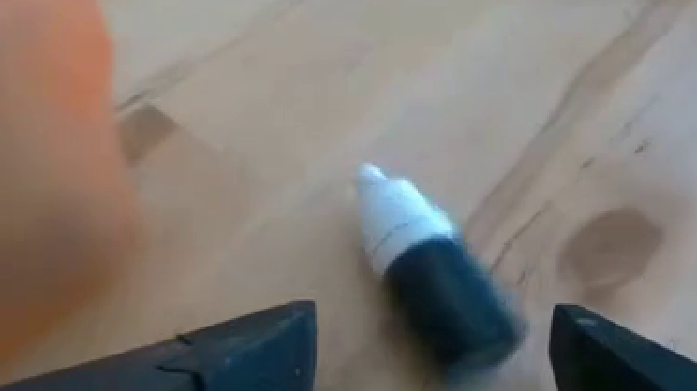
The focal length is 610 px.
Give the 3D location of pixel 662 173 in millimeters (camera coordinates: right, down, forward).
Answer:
(80, -6, 149)

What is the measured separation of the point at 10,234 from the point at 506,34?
0.140 metres

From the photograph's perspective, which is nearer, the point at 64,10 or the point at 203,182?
the point at 64,10

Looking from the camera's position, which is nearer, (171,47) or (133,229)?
(133,229)

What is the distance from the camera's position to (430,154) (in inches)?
5.92

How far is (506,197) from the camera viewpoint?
0.469 feet

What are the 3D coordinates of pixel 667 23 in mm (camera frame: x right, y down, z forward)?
(100, -54, 186)

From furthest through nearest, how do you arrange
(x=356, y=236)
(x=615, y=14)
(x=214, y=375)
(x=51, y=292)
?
(x=615, y=14) > (x=356, y=236) > (x=51, y=292) > (x=214, y=375)

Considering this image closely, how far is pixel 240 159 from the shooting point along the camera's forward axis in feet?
0.484

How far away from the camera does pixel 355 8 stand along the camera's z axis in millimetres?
185

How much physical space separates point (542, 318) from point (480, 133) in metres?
0.053

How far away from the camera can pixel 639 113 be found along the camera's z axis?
162mm

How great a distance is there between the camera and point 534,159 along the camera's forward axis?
15.1 centimetres

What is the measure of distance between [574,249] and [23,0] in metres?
0.113

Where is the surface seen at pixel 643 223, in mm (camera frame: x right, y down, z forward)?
(70, 7, 139)

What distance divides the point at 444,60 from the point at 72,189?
107mm

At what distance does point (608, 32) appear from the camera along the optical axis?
7.18 inches

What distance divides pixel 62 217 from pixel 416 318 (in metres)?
0.064

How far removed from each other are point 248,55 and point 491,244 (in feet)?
0.278

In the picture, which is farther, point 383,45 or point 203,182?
point 383,45

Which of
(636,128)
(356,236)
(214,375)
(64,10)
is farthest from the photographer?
(636,128)

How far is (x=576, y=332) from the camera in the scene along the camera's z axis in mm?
91

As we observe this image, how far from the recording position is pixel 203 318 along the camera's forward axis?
0.122 meters
